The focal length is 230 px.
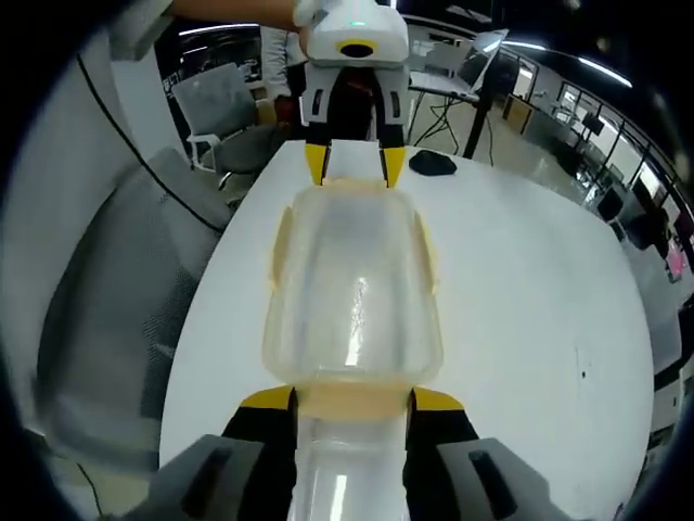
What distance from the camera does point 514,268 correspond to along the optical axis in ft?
0.939

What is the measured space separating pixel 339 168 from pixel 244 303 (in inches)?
11.72

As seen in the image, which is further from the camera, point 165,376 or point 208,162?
point 208,162

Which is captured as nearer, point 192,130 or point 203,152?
point 192,130

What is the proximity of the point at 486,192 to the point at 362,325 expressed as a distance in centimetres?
39.3

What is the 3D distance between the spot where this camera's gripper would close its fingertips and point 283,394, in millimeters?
53

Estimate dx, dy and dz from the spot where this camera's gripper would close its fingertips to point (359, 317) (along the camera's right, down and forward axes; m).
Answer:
(-0.002, -0.021, 0.067)

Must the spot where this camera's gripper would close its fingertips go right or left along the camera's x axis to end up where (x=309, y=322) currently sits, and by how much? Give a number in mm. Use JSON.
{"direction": "left", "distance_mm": 45}

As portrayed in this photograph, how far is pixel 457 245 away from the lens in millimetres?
304

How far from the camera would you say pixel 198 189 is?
10.82 inches

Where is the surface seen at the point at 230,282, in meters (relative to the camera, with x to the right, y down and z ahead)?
(-0.154, 0.007, 0.270)

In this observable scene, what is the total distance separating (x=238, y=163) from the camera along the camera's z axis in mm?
856

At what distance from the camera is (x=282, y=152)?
0.442 m

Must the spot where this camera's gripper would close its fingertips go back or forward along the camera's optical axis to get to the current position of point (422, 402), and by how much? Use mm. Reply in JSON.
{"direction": "back", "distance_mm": 39}

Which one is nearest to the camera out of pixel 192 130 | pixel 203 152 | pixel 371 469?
pixel 371 469

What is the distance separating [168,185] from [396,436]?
1.372 feet

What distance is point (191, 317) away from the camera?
9.54 inches

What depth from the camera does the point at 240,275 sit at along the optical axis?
10.85 inches

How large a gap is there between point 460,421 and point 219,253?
33.6cm

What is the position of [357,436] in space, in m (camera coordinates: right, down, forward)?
(0.009, 0.155, 0.183)

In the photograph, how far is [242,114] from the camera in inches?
39.51

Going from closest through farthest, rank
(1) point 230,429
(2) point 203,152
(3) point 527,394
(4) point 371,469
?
(1) point 230,429
(4) point 371,469
(3) point 527,394
(2) point 203,152

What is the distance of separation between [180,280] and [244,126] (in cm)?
129.3

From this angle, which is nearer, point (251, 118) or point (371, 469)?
point (371, 469)

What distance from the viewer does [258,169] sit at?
33.07 inches

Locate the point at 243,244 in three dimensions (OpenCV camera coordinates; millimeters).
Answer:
(-151, -47, 302)

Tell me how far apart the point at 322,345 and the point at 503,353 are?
218mm
